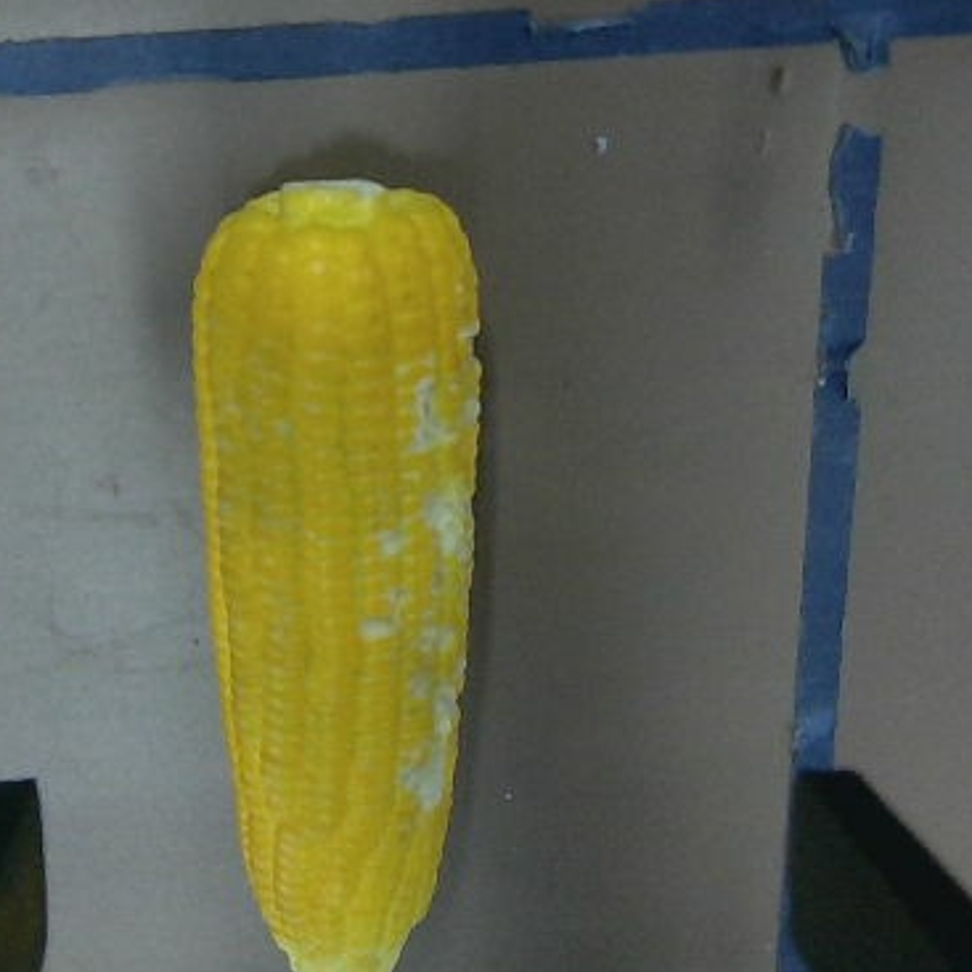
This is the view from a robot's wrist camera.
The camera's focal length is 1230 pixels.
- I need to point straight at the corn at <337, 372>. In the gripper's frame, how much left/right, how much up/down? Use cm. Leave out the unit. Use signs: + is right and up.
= (-0.8, 5.2)
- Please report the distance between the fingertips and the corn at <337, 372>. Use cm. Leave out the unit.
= 6.9
